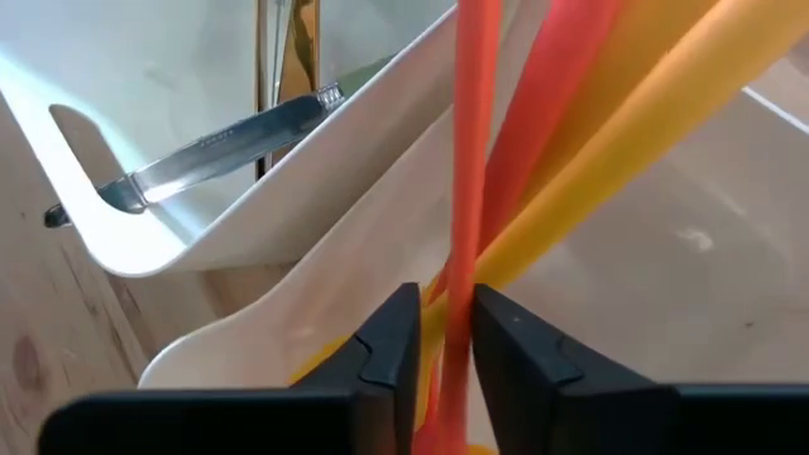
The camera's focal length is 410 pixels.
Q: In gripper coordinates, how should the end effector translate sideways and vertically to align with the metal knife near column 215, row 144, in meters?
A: 0.090m left, then 0.029m up.
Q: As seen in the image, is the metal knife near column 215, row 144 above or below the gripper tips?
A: Above.
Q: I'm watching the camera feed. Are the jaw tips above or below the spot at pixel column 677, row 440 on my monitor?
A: Above.
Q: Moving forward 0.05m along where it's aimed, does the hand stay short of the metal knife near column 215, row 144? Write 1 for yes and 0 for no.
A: 1
